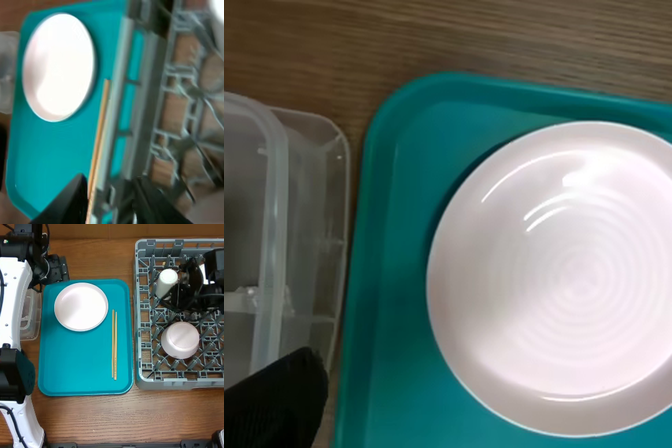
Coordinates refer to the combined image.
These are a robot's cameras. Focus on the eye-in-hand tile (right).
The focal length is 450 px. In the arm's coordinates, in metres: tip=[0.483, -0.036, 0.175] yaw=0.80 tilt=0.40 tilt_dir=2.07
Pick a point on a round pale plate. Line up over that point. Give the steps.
Round pale plate: pixel (583, 275)
Spot straight below the gripper: (472, 250)
Gap right in the image ≈ 0.068 m
Gap up in the image ≈ -0.017 m
Image right, in the arm's axes = (cos(yaw), sin(yaw)) = (cos(0.80), sin(0.80)) = (0.697, 0.717)
Image up, in the arm's axes = (-sin(yaw), cos(yaw)) = (-0.717, 0.697)
Move = gap right × image right + gap up × image up = 0.068 × (0.697, 0.717) + (-0.017) × (-0.717, 0.697) = (0.060, 0.037) m
New position = tip + move = (0.483, -0.036) + (0.060, 0.037) = (0.543, 0.001) m
Distance to move = √(0.060² + 0.037²) = 0.070 m
Lined up before the move (within 0.02 m)? 0.070 ≥ 0.02, so no
